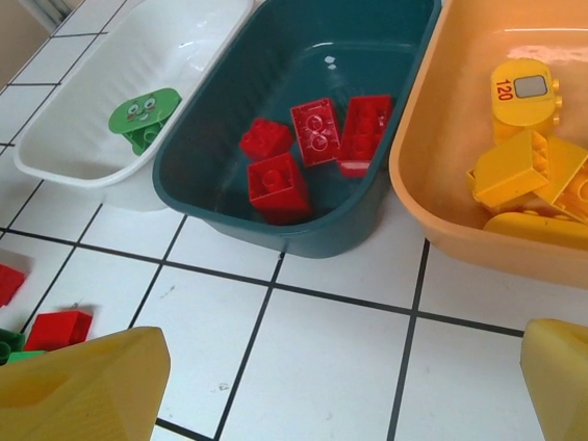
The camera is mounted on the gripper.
how much further forward from the gripper tips to the teal container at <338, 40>
(in cm) A rough figure will do. Digits only.
Answer: 35
Robot self-check: advance 9.8 cm in gripper direction; still short of the red lego at <368, 112>? (yes/no)
Answer: Yes.
Is the orange tray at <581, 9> less than 20 cm from where the fingers end? (yes/no)
Answer: No.
The red lego at <368, 112> sits on which side of the fingers, left or right?
Answer: right
tell me up or down in the wrist image to point at the teal container
Answer: up
